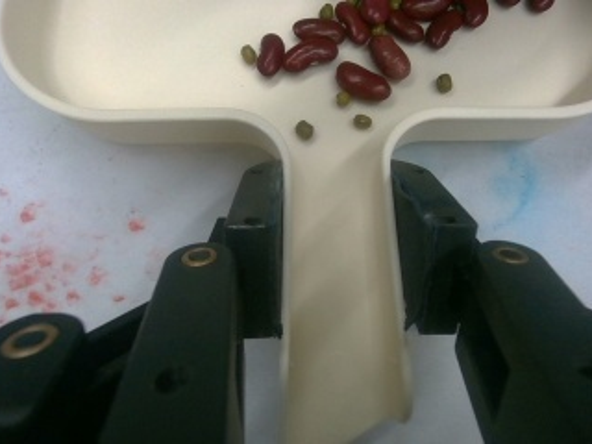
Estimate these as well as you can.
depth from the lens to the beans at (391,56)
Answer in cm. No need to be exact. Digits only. 11
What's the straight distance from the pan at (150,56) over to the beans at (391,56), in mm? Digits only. 70
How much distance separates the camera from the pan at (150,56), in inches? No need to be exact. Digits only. 5
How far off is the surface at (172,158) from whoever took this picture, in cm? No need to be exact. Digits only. 12
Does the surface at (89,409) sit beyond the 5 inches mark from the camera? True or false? False
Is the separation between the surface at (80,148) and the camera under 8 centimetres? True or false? False
